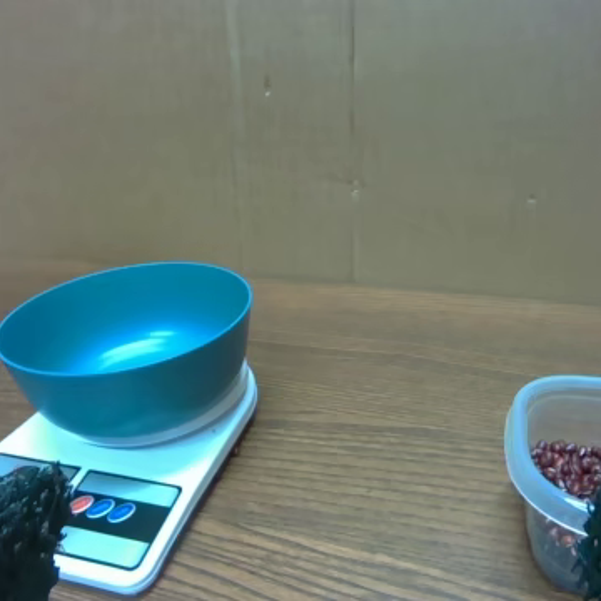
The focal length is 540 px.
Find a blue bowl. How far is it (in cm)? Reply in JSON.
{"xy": [121, 348], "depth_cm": 43.4}
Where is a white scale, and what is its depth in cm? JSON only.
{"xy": [142, 484], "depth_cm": 33.0}
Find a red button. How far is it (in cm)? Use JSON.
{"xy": [82, 501], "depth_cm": 32.2}
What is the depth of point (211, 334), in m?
0.433
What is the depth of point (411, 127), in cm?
56.8
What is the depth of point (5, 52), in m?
0.667
